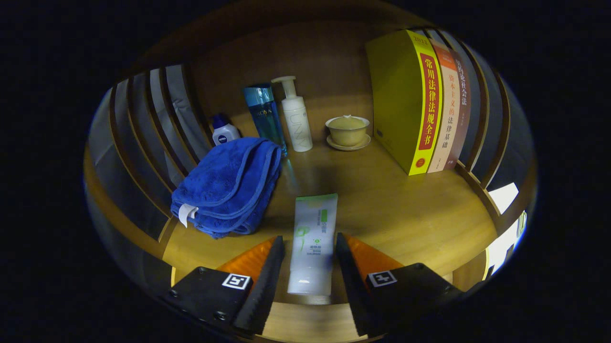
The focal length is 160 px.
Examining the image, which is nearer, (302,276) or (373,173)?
(302,276)

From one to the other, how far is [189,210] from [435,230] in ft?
1.152

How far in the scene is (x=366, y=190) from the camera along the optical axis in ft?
0.770

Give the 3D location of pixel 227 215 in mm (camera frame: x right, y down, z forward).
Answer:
(-106, 55, 174)

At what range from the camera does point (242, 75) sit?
0.262 meters

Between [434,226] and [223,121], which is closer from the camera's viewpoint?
[434,226]

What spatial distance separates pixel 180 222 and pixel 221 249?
14.8 centimetres

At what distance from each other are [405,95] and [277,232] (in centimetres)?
30.3

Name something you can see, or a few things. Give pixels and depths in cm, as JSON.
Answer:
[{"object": "saucer", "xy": [348, 148], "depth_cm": 31.8}, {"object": "white-and-green tube", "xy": [312, 238], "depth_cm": 15.6}, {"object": "folded blue towel", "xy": [229, 186], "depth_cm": 19.2}, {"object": "white pump bottle", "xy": [296, 119], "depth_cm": 30.7}, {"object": "small blue-capped bottle", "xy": [224, 130], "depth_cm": 31.8}, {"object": "tall blue bottle", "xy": [265, 114], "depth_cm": 27.6}]

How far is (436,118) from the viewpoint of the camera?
156mm

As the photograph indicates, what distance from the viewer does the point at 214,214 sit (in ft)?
0.573

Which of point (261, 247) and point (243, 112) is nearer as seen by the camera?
point (261, 247)

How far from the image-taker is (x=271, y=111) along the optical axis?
279mm

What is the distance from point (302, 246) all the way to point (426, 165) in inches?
9.83

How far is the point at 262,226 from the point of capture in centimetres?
21.2

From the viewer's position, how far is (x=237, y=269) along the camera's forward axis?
0.265 feet

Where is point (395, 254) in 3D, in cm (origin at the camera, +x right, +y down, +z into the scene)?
(9.9, 10.2, 14.2)

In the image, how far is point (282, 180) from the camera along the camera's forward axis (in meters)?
0.291
